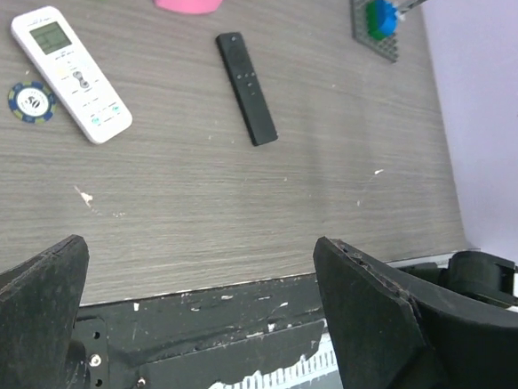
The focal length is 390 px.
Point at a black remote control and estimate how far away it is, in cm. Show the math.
Location: (239, 69)
Endpoints: (227, 33), (266, 142)
Apparent size = √((266 - 227)² + (142 - 33)²) = 116 px
True size ≈ 15.0 cm
Distance = focal length · true size / apparent size = 390 · 15.0 / 116 = 50.4 cm
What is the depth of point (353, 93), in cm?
65.3
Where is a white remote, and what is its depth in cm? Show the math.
Location: (43, 34)
Endpoints: (29, 13), (115, 134)
Apparent size = √((115 - 29)² + (134 - 13)²) = 148 px
True size ≈ 13.1 cm
Distance = focal length · true size / apparent size = 390 · 13.1 / 148 = 34.5 cm
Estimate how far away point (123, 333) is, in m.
0.360
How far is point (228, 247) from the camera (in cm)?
44.8
